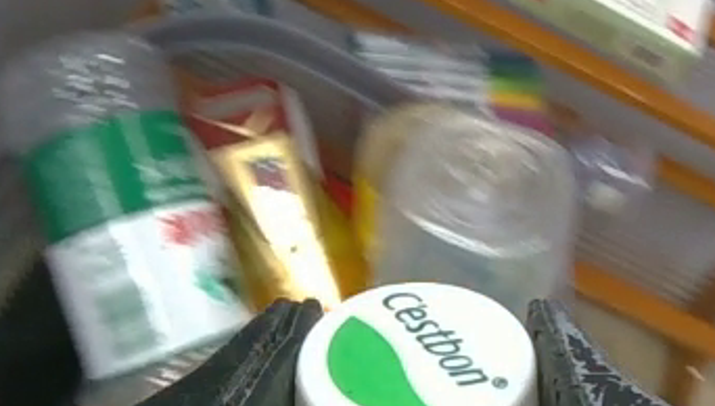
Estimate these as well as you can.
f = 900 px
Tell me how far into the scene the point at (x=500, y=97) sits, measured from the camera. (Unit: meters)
0.633
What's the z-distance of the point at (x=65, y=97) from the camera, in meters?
0.345
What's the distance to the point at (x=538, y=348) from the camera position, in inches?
4.6
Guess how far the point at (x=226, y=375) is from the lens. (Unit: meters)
0.108
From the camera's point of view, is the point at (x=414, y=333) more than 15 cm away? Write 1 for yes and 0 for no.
0
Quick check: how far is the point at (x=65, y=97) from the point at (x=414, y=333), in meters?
0.259
